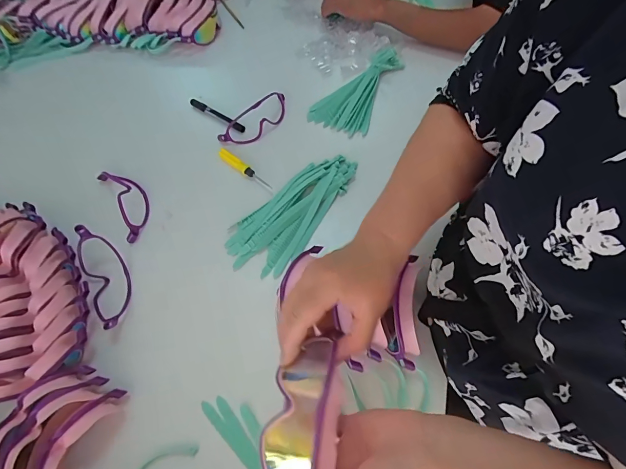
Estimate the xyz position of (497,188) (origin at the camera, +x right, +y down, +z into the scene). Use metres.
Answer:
(0.141, -0.035, 0.264)

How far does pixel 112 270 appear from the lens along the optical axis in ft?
1.804

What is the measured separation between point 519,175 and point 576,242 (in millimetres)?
59

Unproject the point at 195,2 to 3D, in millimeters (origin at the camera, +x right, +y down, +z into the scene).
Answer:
(-263, -522, 779)

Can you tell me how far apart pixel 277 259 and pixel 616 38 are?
44.6 centimetres

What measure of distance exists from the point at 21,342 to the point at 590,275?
0.621m

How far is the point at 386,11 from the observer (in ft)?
2.435

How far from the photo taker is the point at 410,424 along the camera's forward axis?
0.252 m

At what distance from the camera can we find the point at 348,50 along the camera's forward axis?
737 millimetres

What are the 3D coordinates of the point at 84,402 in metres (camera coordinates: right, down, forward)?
(-0.282, 0.208, 0.429)

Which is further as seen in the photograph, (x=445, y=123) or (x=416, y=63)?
(x=416, y=63)

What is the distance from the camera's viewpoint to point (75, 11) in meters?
0.793

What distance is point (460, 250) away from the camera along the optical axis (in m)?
0.391

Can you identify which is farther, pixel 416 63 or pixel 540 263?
pixel 416 63

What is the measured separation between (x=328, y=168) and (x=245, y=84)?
1.333 ft

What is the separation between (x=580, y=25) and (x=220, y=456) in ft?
1.795

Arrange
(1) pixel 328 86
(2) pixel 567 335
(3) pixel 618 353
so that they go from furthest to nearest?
(1) pixel 328 86
(2) pixel 567 335
(3) pixel 618 353

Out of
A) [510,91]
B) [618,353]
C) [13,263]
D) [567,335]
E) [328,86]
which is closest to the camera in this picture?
[618,353]

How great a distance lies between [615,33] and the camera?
0.176 m

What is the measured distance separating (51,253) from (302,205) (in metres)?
0.387

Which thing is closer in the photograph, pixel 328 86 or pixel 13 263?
pixel 13 263

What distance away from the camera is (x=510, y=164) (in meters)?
0.244

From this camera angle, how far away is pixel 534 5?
23.2 cm
